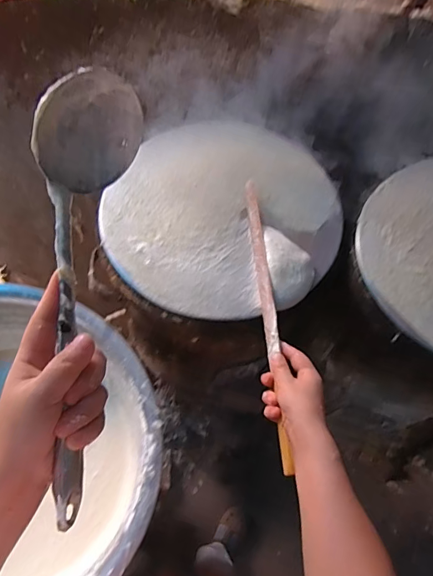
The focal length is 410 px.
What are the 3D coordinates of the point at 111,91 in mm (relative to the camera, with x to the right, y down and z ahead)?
(-81, -146, 342)

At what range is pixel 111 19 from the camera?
0.779 metres

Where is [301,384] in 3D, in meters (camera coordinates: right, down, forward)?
(0.102, 0.119, 0.488)

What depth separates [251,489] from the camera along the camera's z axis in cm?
122.3

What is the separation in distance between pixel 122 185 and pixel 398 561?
1367mm

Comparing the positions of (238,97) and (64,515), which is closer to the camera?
(64,515)

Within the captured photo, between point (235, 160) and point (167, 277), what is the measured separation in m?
0.217

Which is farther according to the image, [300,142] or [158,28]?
[158,28]

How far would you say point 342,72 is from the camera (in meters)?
0.603

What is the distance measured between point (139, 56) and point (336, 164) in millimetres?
431

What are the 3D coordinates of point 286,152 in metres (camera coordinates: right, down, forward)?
(0.110, -0.205, 0.705)

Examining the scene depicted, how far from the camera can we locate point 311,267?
624mm

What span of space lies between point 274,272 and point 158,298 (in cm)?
16.9

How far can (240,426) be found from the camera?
4.225ft

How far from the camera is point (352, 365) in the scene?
2.517 ft

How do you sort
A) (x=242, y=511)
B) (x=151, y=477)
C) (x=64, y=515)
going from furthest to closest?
1. (x=242, y=511)
2. (x=151, y=477)
3. (x=64, y=515)

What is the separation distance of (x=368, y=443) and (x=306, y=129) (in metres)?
1.047

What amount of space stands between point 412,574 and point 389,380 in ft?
3.080

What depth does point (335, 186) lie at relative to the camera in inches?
28.46

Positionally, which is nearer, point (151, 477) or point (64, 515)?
point (64, 515)

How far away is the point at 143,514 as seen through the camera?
555 millimetres

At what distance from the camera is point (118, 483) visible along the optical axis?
0.685 m

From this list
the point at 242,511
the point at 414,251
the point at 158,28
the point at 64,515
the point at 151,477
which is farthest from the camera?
the point at 242,511
